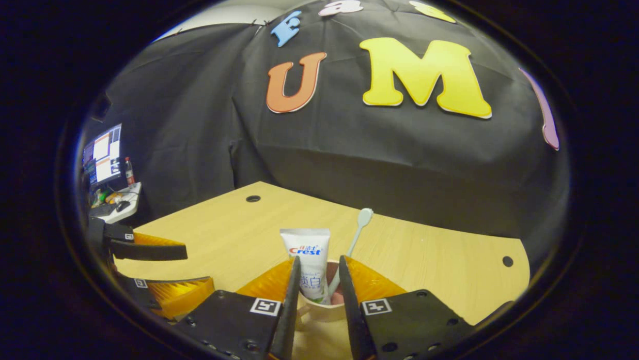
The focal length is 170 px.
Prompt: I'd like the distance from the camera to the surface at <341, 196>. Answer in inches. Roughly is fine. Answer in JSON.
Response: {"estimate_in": 22}

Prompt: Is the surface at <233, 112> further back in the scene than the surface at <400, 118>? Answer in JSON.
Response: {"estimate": true}

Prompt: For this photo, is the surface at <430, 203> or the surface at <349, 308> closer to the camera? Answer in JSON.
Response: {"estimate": "surface at <349, 308>"}

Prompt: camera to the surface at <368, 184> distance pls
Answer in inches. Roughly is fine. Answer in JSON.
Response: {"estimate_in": 19}

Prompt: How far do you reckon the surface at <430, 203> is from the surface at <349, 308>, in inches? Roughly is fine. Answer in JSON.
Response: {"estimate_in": 17}

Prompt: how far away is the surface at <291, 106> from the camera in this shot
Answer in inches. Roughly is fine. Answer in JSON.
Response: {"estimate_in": 24}

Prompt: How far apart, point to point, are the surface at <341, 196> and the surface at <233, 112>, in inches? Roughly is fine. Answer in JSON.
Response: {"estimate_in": 31}

